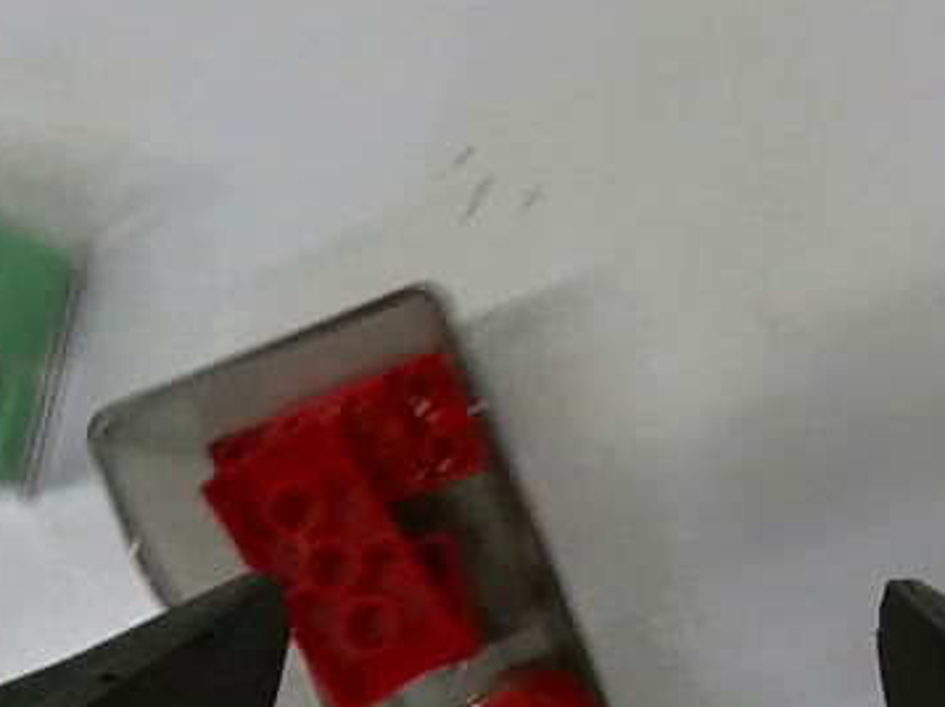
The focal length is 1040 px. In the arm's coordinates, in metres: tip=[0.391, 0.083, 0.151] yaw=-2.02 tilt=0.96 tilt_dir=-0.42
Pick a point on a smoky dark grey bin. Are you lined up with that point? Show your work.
Smoky dark grey bin: at (149, 468)
Where the gripper would land if lowered straight down: (624, 584)
Offset right in the image: about -0.132 m
Offset up in the image: about 0.032 m
Image right, in the arm's axes = (cos(yaw), sin(yaw)) = (cos(-2.02), sin(-2.02)) = (-0.434, -0.901)
Image up, in the arm's axes = (-sin(yaw), cos(yaw)) = (0.901, -0.434)
Move = offset right * image right + offset up * image up = -0.132 * (-0.434, -0.901) + 0.032 * (0.901, -0.434) = (0.086, 0.105) m
Goal = tip + move = (0.391, 0.083) + (0.086, 0.105) = (0.477, 0.188) m
Distance to move = sqrt(0.086^2 + 0.105^2) = 0.136 m
Lined up (within 0.02 m)? 0.136 >= 0.02, so no
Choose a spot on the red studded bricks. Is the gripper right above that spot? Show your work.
Red studded bricks: at (370, 563)
Where the gripper would land if lowered straight down: (624, 584)
Offset right in the image: about -0.056 m
Offset up in the image: about 0.005 m
Image right, in the arm's axes = (cos(yaw), sin(yaw)) = (cos(-2.02), sin(-2.02)) = (-0.434, -0.901)
Image up, in the arm's axes = (-sin(yaw), cos(yaw)) = (0.901, -0.434)
Move = offset right * image right + offset up * image up = -0.056 * (-0.434, -0.901) + 0.005 * (0.901, -0.434) = (0.029, 0.048) m
Goal = tip + move = (0.391, 0.083) + (0.029, 0.048) = (0.420, 0.131) m
Distance to move = sqrt(0.029^2 + 0.048^2) = 0.056 m
Lined up (within 0.02 m)? 0.056 >= 0.02, so no
